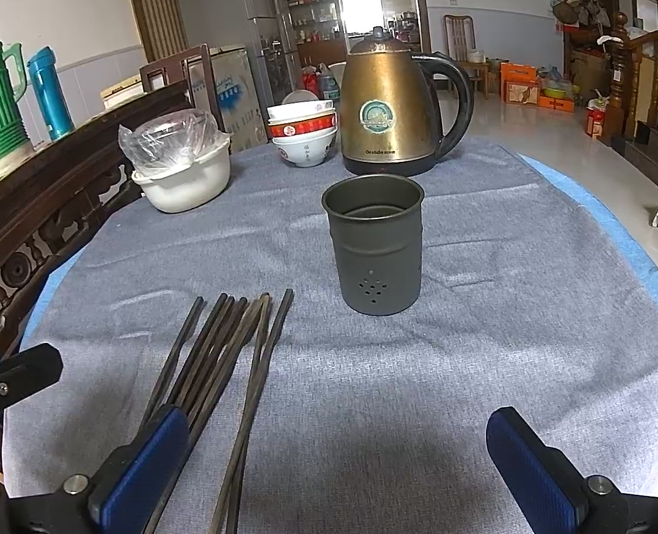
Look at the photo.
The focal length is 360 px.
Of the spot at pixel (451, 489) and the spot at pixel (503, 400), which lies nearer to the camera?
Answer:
spot at pixel (451, 489)
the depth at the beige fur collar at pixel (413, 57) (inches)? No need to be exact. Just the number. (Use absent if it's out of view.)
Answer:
absent
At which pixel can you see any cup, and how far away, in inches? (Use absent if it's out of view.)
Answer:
(375, 244), 10 in
